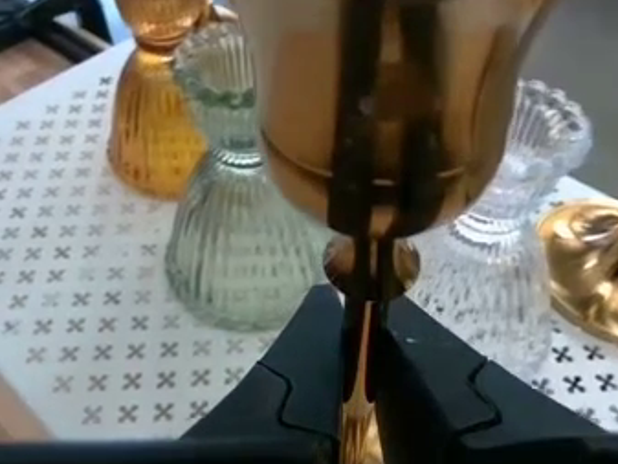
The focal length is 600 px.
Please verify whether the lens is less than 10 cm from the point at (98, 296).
no
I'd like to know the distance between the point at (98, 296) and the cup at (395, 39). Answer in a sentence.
The direct distance between the point at (98, 296) and the cup at (395, 39) works out to 18.7 cm.
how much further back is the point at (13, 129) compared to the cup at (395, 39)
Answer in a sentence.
The camera's distance to the point at (13, 129) is greater than its distance to the cup at (395, 39) by 22.1 cm.
